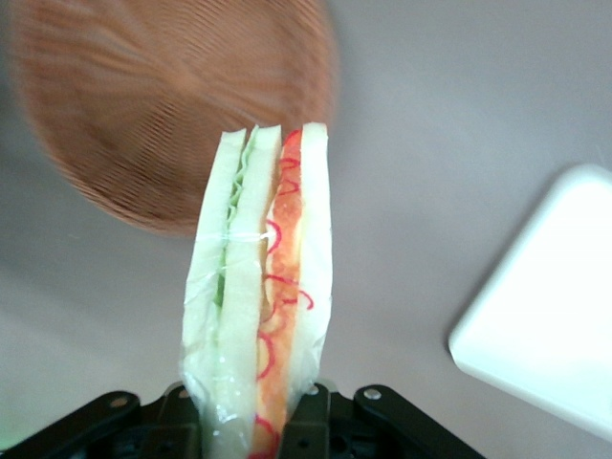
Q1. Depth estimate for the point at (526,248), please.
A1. 417 millimetres

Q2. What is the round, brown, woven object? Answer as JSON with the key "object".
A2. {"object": "basket"}

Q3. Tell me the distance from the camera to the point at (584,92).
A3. 368 millimetres

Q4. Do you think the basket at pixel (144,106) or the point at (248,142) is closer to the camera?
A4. the point at (248,142)

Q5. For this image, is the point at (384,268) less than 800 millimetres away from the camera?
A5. yep

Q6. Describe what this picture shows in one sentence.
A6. A black gripper holds a wrapped sandwich above a grey surface, with a round brown woven basket and a white object with rounded corners nearby.

